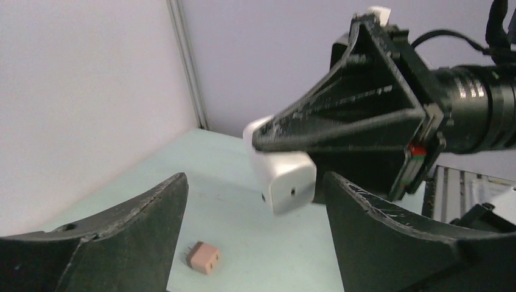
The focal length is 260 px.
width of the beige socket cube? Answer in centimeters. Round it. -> 5
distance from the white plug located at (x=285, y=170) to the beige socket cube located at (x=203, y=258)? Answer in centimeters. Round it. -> 37
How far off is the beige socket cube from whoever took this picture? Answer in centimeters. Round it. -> 44
